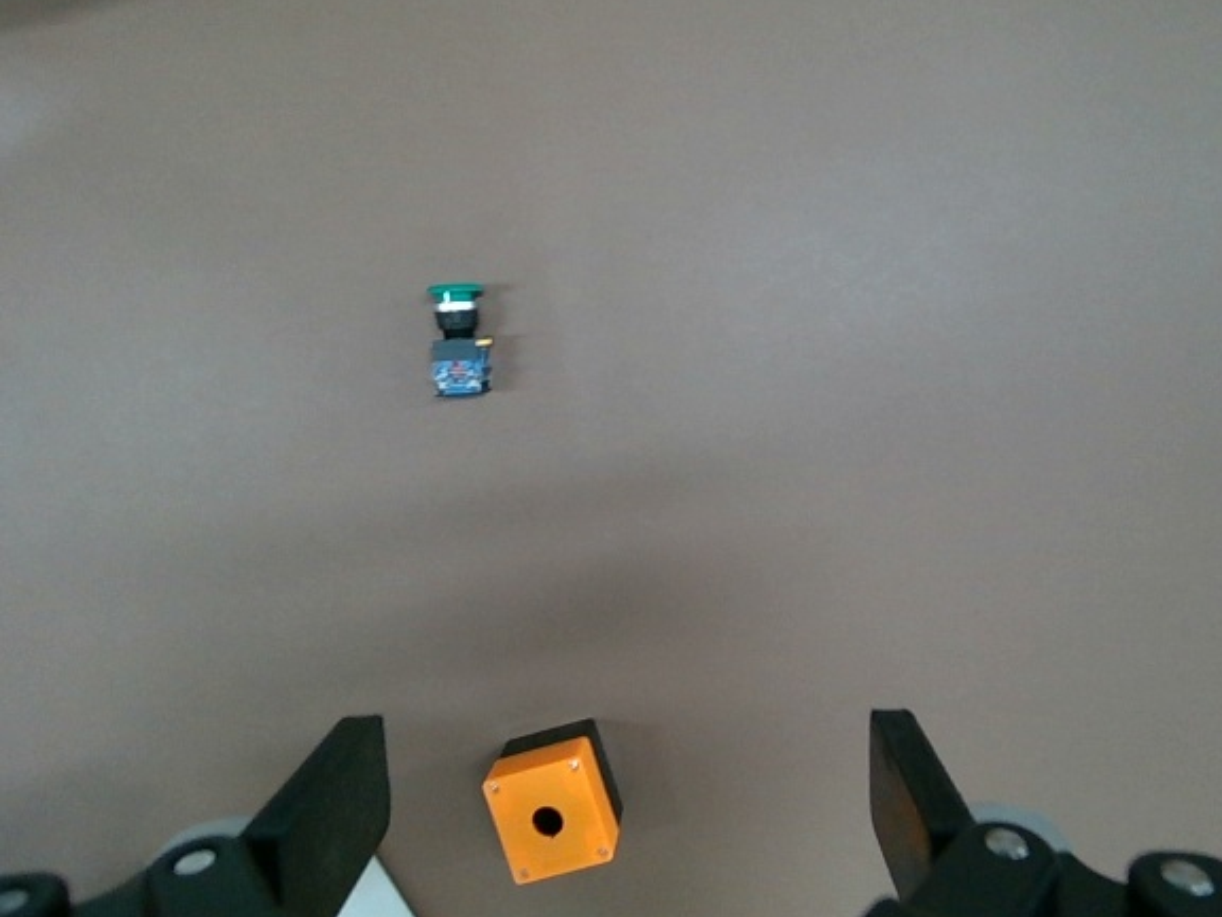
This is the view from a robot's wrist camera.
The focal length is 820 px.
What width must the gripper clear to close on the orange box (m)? approx. 0.090 metres
